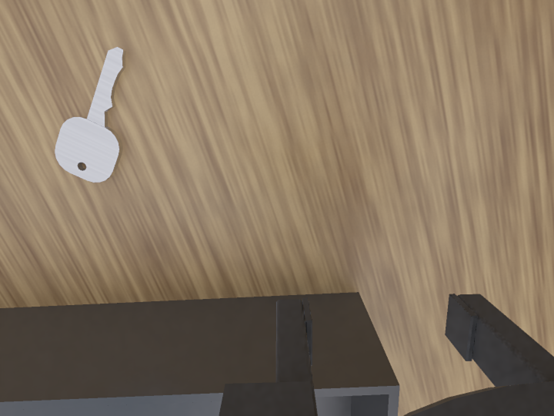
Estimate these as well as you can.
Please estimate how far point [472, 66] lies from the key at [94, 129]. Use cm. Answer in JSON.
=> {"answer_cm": 16.5}
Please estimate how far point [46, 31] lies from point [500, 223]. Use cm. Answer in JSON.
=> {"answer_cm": 22.1}
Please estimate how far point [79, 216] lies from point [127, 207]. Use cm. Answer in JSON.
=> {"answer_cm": 2.4}
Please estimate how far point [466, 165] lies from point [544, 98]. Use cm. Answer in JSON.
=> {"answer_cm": 4.1}
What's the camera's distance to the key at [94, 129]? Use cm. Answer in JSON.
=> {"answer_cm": 14.6}
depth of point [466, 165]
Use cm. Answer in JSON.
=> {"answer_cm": 15.5}
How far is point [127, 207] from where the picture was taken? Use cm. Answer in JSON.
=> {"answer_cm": 16.1}
